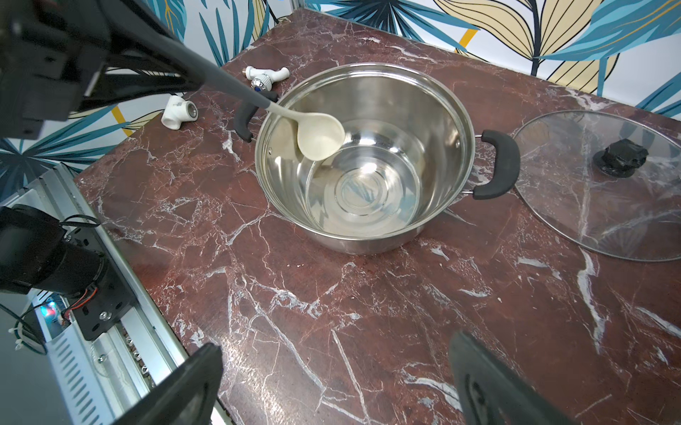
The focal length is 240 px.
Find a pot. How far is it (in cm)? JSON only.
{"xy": [363, 199], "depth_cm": 38.4}
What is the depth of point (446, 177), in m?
0.29
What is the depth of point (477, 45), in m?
0.51
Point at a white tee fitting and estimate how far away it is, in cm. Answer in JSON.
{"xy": [181, 111], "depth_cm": 49.9}
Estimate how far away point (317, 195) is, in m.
0.40
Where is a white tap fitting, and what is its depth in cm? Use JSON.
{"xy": [261, 77], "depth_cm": 50.9}
